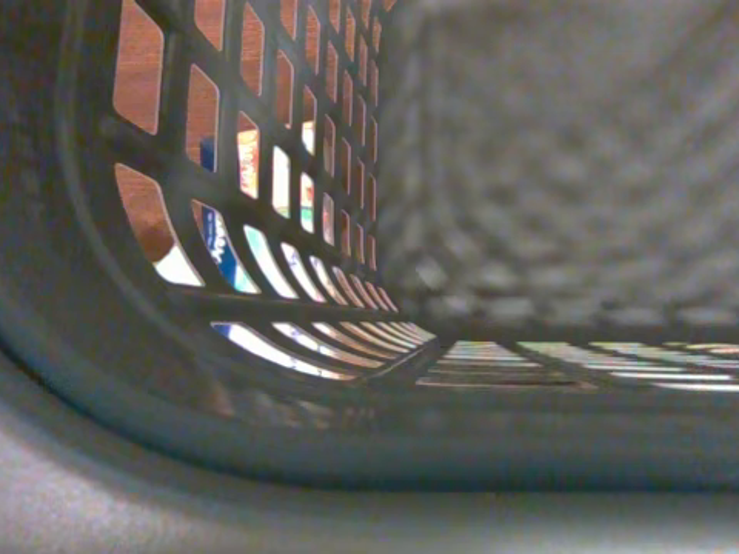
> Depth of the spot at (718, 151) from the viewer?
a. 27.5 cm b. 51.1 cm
a. 27.5 cm
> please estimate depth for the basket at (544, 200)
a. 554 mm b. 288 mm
b. 288 mm
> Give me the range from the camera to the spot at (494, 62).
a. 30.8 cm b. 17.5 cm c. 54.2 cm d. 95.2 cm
a. 30.8 cm
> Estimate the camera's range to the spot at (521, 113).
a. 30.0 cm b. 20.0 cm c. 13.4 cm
a. 30.0 cm
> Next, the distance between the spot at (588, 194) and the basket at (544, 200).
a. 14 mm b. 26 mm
b. 26 mm
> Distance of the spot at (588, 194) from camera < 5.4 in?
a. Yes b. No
b. No
